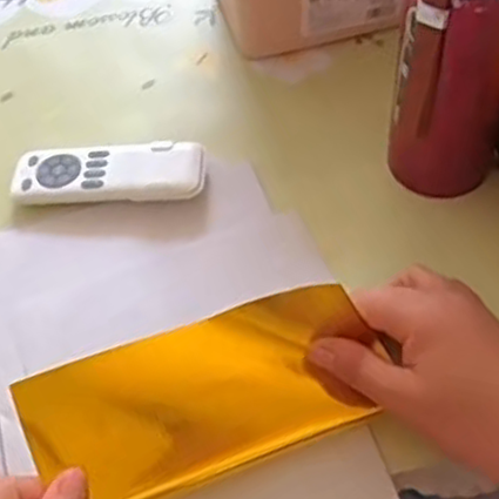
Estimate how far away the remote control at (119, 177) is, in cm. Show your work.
Edges: (12, 176), (205, 169)
Actual size parallel to the image plane ≈ 12.9 cm
Size in the image = sqrt((205 - 12)^2 + (176 - 169)^2) = 193 px
Focal length ≈ 830 px
Depth = focal length * actual size / size in the image = 830 * 12.9 / 193 = 55.5 cm
